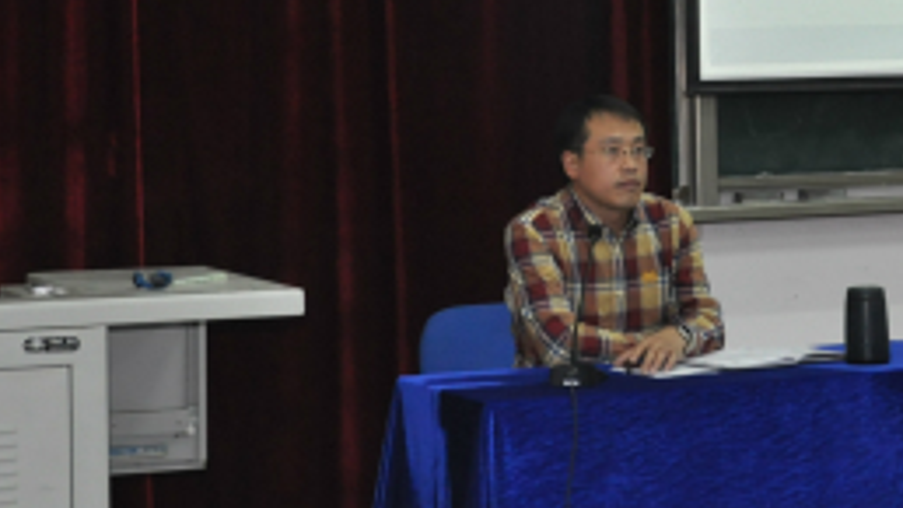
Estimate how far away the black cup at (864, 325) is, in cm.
497.7
